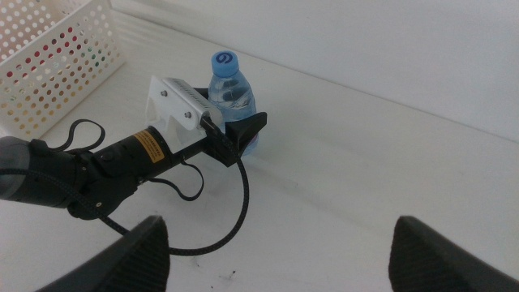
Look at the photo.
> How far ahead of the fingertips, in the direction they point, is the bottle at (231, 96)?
33.8 cm
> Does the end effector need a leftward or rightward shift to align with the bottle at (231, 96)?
left
